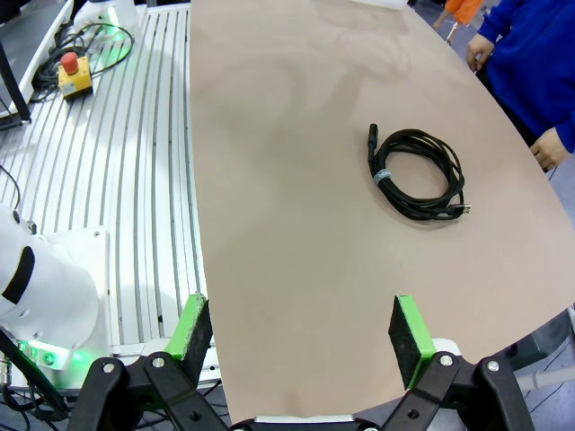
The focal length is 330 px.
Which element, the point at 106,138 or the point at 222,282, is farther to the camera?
the point at 106,138

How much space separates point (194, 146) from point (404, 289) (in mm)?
291

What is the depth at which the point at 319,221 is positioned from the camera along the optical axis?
13.73 inches

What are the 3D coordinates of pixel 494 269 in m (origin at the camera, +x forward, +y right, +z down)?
(0.351, 0.260, 0.058)

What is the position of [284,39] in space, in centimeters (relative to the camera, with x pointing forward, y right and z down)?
(52.4, -0.8, -33.6)

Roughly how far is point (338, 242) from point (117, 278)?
32.2 cm

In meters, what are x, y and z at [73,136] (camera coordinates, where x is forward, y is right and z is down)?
(0.542, -0.438, -0.179)

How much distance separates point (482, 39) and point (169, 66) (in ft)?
2.849

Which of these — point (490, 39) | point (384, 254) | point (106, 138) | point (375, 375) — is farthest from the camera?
point (490, 39)

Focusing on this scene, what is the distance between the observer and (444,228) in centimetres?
36.8

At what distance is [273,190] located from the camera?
0.360 m

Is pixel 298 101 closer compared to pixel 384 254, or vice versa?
pixel 384 254

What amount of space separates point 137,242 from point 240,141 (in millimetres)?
227

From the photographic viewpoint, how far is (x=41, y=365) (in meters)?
0.316

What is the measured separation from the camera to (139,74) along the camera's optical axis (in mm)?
650

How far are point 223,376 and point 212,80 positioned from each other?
0.394 metres

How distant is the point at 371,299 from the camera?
314 millimetres

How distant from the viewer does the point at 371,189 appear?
0.380m

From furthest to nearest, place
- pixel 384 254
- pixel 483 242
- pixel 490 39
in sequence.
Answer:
pixel 490 39, pixel 483 242, pixel 384 254

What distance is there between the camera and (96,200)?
482 mm

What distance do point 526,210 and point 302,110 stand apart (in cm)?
37.9

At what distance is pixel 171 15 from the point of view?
80.9 cm

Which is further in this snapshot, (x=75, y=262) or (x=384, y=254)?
(x=75, y=262)
